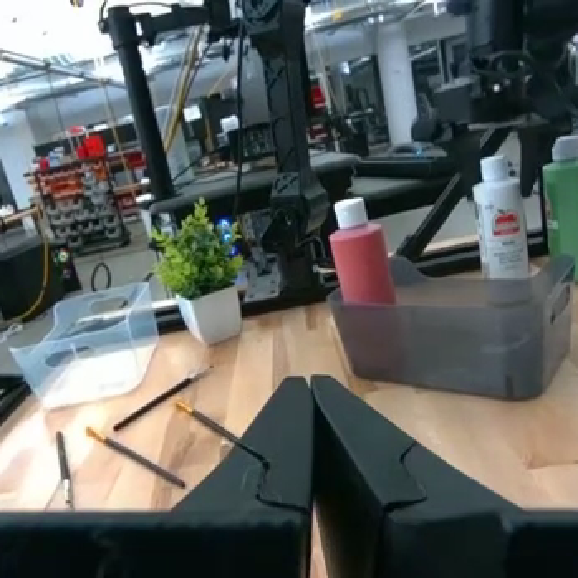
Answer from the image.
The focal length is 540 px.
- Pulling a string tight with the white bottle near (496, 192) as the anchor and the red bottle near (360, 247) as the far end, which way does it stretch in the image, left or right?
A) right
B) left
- B) left
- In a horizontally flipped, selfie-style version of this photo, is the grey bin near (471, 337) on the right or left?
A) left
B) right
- A) left
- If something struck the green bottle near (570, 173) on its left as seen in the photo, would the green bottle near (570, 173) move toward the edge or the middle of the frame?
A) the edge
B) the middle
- A) the edge
